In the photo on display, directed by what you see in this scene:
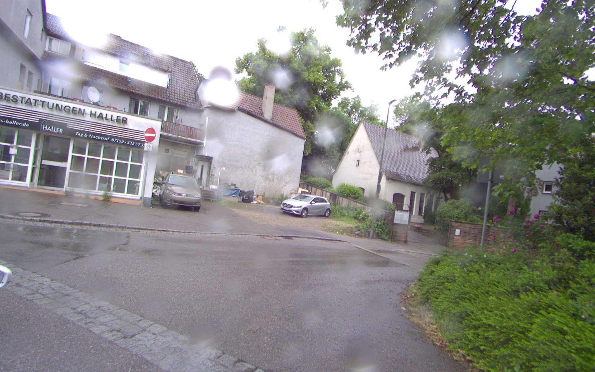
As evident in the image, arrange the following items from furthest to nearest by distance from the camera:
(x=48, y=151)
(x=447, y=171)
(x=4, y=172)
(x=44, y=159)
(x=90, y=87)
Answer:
(x=447, y=171) → (x=90, y=87) → (x=48, y=151) → (x=44, y=159) → (x=4, y=172)

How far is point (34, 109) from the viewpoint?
479 inches

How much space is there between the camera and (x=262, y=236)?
469 inches

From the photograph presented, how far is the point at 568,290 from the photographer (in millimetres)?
3585

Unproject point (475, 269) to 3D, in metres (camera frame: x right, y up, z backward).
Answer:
(2.78, -1.14, -4.81)

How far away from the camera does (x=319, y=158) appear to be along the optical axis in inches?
2015

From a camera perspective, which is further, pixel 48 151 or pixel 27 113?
pixel 48 151

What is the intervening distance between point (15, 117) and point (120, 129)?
3.78 meters

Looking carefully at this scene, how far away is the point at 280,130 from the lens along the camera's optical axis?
27.6m

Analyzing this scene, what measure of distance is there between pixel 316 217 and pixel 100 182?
13.0m

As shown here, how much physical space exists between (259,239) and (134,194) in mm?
7038

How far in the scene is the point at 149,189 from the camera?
13.9 metres

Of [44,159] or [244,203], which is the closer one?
[44,159]

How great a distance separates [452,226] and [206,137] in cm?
1928

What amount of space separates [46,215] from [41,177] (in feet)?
26.3

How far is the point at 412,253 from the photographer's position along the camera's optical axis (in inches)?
614

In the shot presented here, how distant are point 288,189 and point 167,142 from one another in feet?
35.8

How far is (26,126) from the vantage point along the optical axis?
1153 centimetres

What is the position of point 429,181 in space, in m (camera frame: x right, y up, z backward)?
(12.60, 1.19, -29.41)

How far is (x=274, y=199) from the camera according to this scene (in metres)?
27.5

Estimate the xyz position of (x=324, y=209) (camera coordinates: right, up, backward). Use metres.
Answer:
(1.86, -1.05, -21.70)

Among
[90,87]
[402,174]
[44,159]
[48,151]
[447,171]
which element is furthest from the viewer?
[402,174]

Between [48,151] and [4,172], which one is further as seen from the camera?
[48,151]
